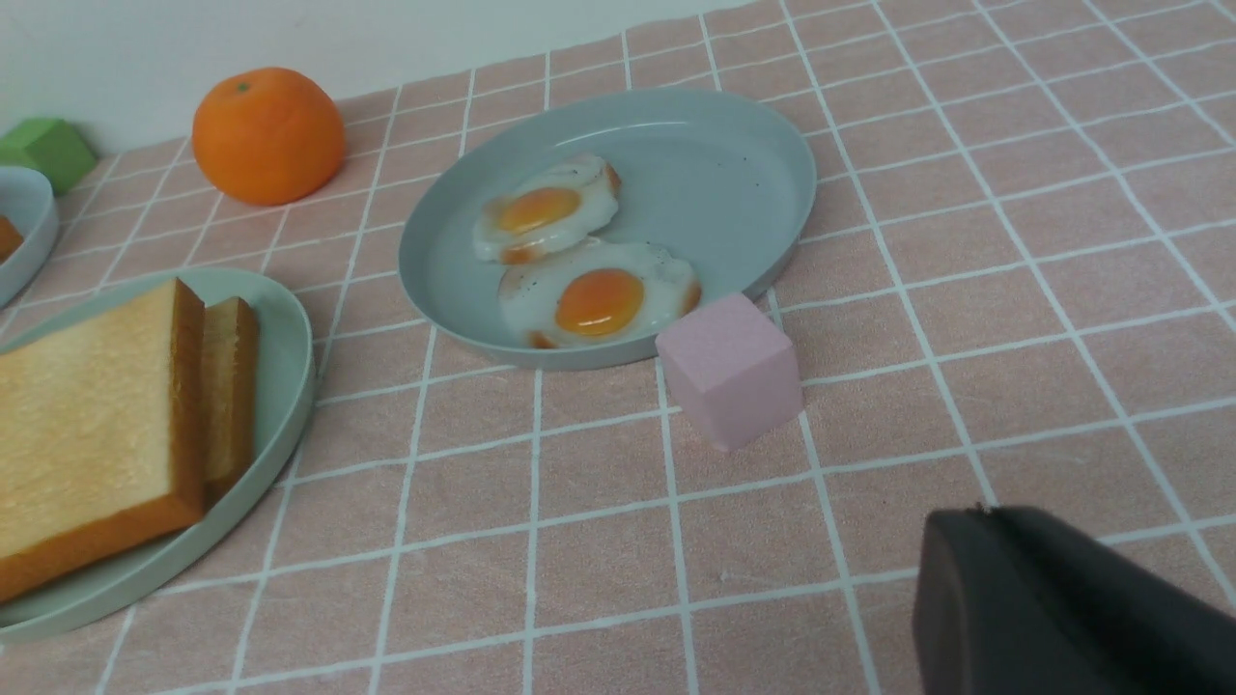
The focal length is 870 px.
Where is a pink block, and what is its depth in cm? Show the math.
Position in the image: (727, 353)
Edge pixels: (698, 309), (766, 431)
Size in the image = sqrt((766 - 698)^2 + (431 - 309)^2) = 140 px
Real size: about 4.7 cm
Distance = focal length * real size / size in the image = 870 * 4.7 / 140 = 29.2 cm
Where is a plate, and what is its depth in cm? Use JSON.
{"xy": [710, 157], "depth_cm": 42.2}
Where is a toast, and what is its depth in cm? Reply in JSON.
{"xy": [100, 384], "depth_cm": 32.4}
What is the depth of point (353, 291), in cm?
41.2
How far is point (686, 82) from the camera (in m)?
0.484
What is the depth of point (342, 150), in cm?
48.6
